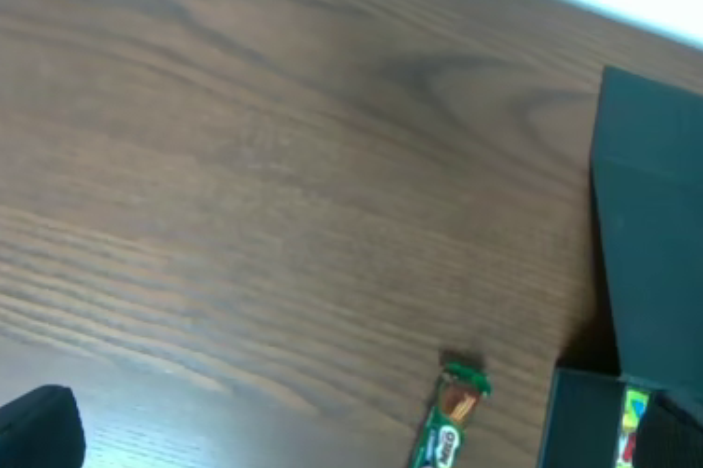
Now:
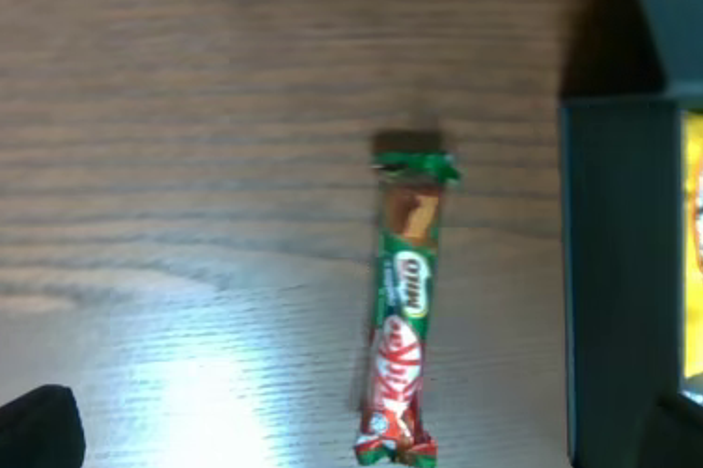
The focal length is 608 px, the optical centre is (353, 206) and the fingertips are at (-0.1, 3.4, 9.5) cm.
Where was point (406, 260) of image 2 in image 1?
[447, 432]
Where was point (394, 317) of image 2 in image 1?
out of view
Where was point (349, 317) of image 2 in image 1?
[391, 464]
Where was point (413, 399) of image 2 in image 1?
out of view
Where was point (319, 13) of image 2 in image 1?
[436, 271]
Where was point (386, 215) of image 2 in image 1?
[441, 401]
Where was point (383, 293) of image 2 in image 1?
[423, 451]
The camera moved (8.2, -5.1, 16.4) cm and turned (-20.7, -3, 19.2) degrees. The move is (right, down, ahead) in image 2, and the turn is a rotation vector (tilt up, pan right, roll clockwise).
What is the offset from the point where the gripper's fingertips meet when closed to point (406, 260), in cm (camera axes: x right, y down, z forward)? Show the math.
In image 1: (447, 432)
Lens distortion: small
Without the rotation = (447, 432) rotated by (20.7, 3, -19.2) degrees = (504, 162)
Parallax in x = 504 - 406 = 98 px
Pixels from centre = 504 - 353 = 151 px
Depth = (focal length * move right - pixels from centre * move ahead) / parallax = (608 * 8.2 - 151 * 16.4) / 98 = (4985.6 - 2476.4) / 98 = 2509.2 / 98 = 25.6 cm
Right of the camera = (x - centre x) * depth / focal length = (406 - 353) * 25.6 / 608 = 2.2 cm
Down from the camera = (y - centre y) * depth / focal length = (260 - 206) * 25.6 / 608 = 2.3 cm
From the fingertips = (right, down, depth) - fingertips = (2.2, 2.3, 25.6) - (-0.1, 3.4, 9.5) = (2.3, -1.1, 16.1) cm
Between the fingers? no
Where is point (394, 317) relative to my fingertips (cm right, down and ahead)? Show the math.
In image 1: out of view, so can't triangulate
Estimated depth ~ 25.3 cm
Right of the camera = (x - centre x) * depth / focal length = (394 - 353) * 25.3 / 608 = 1.7 cm
Down from the camera = (y - centre y) * depth / focal length = (317 - 206) * 25.3 / 608 = 4.6 cm
From the fingertips = (right, down, depth) - fingertips = (1.7, 4.6, 25.3) - (-0.1, 3.4, 9.5) = (1.8, 1.2, 15.8) cm
Between the fingers? no
